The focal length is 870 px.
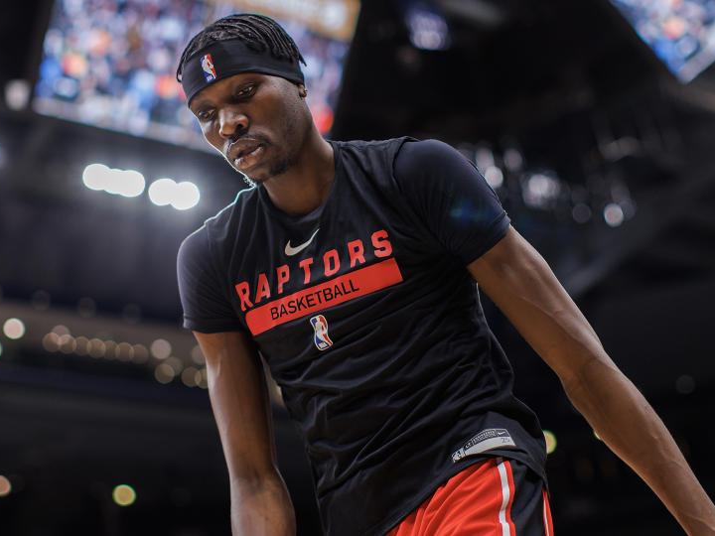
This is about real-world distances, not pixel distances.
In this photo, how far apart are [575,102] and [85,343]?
515 centimetres

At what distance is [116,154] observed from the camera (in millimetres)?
7059

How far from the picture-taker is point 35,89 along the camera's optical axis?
5900mm

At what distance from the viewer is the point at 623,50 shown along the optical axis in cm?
797

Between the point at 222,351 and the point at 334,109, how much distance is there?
516 cm

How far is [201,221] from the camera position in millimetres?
7836

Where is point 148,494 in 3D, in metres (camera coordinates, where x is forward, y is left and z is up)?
(9.10, 2.20, -2.39)

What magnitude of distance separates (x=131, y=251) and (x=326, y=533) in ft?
22.0

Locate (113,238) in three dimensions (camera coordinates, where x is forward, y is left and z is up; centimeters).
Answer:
(769, 217, 26)

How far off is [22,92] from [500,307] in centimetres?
662

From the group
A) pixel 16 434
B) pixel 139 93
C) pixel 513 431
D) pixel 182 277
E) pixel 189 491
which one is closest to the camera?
pixel 513 431

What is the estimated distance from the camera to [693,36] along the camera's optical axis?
684cm

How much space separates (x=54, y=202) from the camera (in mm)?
7448

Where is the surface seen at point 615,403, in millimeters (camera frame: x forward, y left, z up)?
(1242, -368, -194)

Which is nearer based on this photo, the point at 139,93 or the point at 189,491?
the point at 139,93

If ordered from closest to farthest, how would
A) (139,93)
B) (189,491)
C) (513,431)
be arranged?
(513,431) → (139,93) → (189,491)

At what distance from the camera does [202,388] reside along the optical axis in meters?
8.11

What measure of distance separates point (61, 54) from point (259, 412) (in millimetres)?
4992

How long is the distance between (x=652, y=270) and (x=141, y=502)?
234 inches

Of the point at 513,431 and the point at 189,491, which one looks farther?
the point at 189,491

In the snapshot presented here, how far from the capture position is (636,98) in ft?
26.3

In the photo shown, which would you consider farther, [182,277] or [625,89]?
[625,89]

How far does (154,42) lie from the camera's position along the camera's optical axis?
19.8 ft
